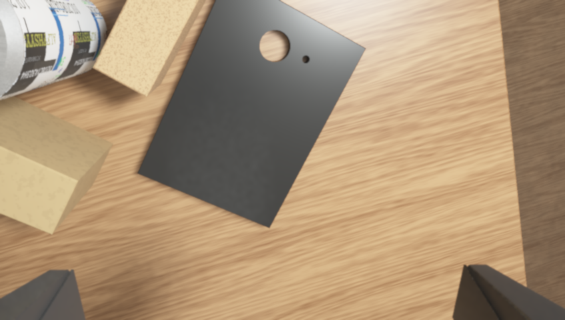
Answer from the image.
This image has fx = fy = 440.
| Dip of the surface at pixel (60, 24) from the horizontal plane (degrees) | 90° |
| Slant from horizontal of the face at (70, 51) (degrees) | 90° |
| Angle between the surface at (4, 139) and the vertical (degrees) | 0° |
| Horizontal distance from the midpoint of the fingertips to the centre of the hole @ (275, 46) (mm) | 57 mm |
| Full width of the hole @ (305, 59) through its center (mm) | 5 mm |
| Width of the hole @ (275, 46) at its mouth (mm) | 21 mm |
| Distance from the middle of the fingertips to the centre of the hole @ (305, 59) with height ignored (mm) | 62 mm |
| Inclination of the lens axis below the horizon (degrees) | 72° |
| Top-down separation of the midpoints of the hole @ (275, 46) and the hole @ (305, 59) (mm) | 23 mm |
